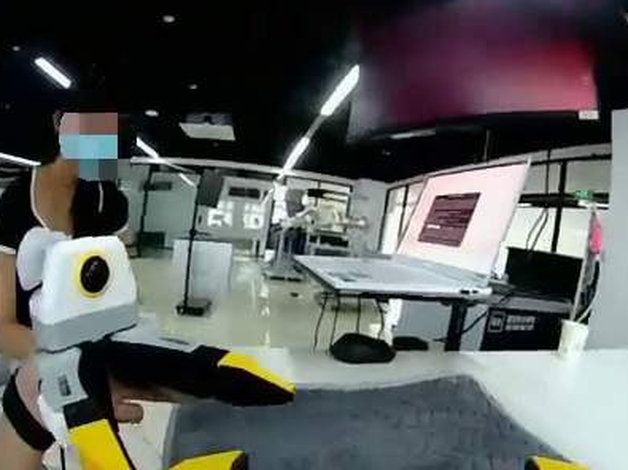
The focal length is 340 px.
> the surface at 328,364 or the surface at 522,296 nearer to camera
Use a full sentence.
Checking the surface at 328,364 against the surface at 522,296, the one with less depth is the surface at 328,364.
> nearer the camera? the surface at 587,261 or the surface at 428,102
Use a full sentence.
Out of the surface at 587,261 and the surface at 428,102, closest to the camera is the surface at 428,102.
> Tell which is farther away: the surface at 436,207 or the surface at 547,186. Use a full sentence.
Of the surface at 436,207 and the surface at 547,186, the one with the larger depth is the surface at 547,186.
